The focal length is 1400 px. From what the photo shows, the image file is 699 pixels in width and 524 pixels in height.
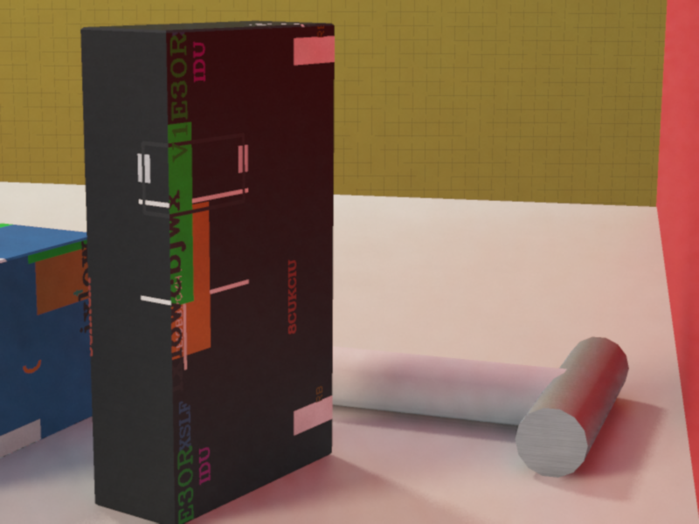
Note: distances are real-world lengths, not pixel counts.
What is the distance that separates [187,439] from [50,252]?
0.121m

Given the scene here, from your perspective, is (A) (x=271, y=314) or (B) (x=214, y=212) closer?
(B) (x=214, y=212)

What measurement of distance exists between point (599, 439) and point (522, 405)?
0.110 feet

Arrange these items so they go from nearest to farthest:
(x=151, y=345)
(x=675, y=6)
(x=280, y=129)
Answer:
(x=151, y=345) → (x=280, y=129) → (x=675, y=6)

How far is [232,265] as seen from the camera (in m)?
0.476

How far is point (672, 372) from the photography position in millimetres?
657

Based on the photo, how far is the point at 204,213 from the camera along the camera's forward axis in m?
0.460

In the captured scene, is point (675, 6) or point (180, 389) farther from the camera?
point (675, 6)

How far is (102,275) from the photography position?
0.467 meters

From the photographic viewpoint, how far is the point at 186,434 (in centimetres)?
46.6

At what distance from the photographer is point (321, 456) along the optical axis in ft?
1.756

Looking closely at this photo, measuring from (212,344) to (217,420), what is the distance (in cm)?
2.7

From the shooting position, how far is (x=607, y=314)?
76.8 centimetres

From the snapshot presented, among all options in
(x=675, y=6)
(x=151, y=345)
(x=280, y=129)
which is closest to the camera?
(x=151, y=345)

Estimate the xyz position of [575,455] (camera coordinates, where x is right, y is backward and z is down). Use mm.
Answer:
(83, -515, 71)

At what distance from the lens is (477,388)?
1.865 ft

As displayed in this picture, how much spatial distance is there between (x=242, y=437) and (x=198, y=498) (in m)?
0.028

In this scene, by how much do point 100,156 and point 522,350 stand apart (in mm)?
299

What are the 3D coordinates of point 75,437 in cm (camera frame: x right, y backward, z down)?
(-10.9, -55.8, 7.0)

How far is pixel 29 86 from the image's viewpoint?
3.278 metres

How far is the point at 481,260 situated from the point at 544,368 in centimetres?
34.2

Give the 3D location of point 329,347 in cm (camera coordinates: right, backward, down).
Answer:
(-0.7, -53.1, 3.2)
